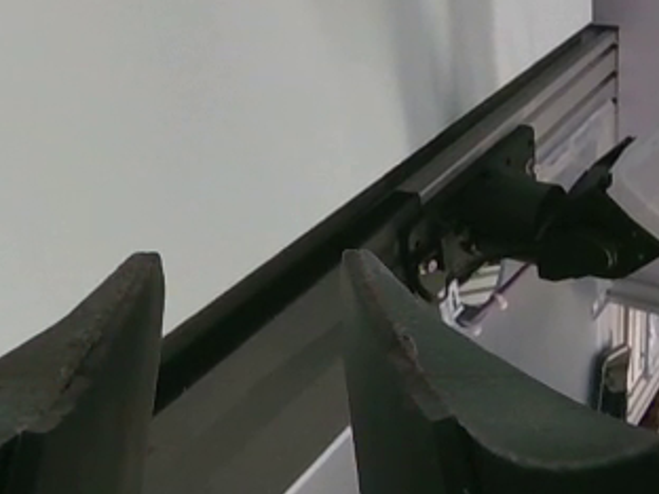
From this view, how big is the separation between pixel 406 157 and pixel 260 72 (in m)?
0.17

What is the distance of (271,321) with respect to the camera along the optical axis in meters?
0.49

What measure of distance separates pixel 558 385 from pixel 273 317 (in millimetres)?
509

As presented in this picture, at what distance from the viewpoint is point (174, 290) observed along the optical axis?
427mm

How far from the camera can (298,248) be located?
0.51m

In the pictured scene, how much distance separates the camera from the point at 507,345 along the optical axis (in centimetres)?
78.0

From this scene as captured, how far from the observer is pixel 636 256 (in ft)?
1.85

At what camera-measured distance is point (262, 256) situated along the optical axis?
47.9 centimetres

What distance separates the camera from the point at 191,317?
44.3 centimetres

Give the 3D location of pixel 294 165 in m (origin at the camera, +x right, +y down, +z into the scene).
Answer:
(-0.022, -0.050, 0.484)

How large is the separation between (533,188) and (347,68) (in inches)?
7.74

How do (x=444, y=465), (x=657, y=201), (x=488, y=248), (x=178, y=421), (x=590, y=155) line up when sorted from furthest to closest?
(x=590, y=155), (x=488, y=248), (x=657, y=201), (x=178, y=421), (x=444, y=465)

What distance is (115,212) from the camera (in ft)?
1.25

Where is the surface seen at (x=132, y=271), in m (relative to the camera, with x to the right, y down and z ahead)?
(-0.031, 0.003, 0.129)

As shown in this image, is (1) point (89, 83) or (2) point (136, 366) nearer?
(2) point (136, 366)

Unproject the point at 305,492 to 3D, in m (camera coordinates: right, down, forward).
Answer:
(-0.018, 0.159, 0.559)

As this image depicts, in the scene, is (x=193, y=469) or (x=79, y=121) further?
(x=193, y=469)

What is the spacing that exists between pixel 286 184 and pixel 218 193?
5.6 centimetres

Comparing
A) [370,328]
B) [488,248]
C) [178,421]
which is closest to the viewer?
[370,328]

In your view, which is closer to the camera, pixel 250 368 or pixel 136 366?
pixel 136 366

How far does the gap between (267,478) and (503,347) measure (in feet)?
1.05

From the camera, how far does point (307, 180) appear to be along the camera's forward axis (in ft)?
1.63

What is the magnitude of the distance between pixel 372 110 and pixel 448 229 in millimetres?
128
